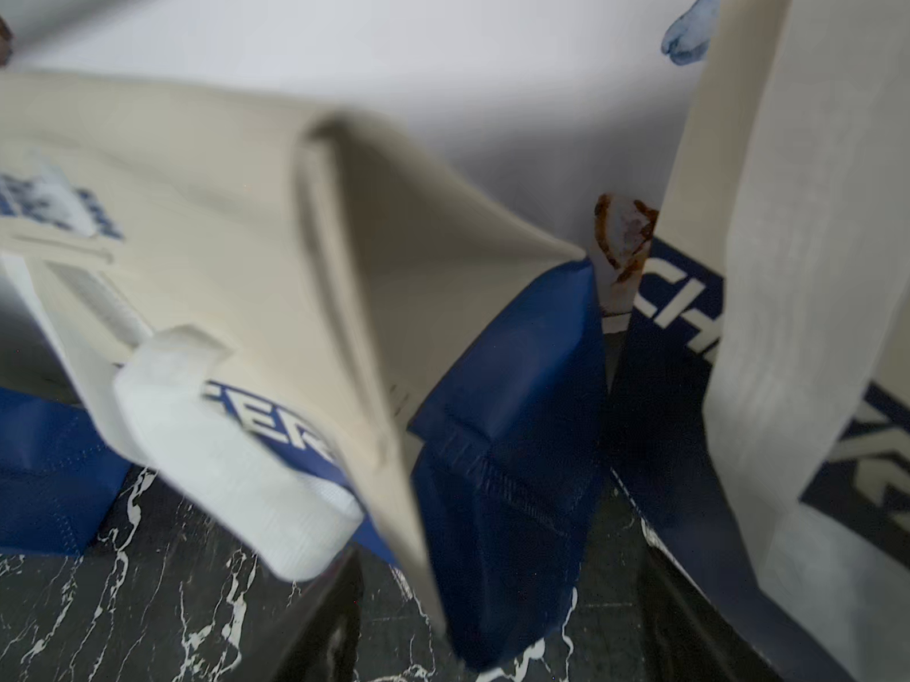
### from the fingertips, is the takeout bag at 206,196 under 20 cm away
True or false?
true

